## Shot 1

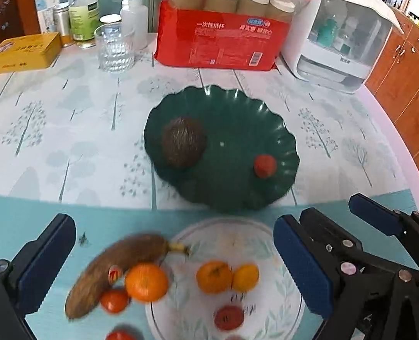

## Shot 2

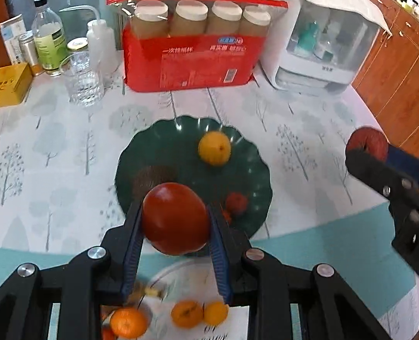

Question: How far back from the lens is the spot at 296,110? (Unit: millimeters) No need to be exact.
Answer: It's about 523 mm away.

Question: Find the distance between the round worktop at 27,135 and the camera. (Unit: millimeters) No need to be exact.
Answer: About 355 mm from the camera.

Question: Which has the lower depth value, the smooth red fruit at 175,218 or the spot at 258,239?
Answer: The smooth red fruit at 175,218 is nearer the lens.

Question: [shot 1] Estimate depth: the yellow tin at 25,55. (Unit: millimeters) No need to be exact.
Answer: Looks like 361 mm.

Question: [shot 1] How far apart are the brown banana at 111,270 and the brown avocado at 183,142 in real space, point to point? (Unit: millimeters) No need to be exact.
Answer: Around 177 mm, point to point.

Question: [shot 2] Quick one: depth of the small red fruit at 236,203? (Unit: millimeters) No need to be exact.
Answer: Estimated at 345 mm.

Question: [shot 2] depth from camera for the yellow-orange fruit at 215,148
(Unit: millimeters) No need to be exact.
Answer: Approximately 365 mm.

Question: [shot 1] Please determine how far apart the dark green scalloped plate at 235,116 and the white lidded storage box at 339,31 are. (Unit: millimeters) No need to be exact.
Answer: Around 372 mm.

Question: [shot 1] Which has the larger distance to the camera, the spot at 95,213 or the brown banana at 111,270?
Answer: Looks like the spot at 95,213.

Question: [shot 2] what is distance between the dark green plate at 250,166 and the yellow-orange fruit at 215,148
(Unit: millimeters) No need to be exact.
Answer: Straight line: 77 mm.

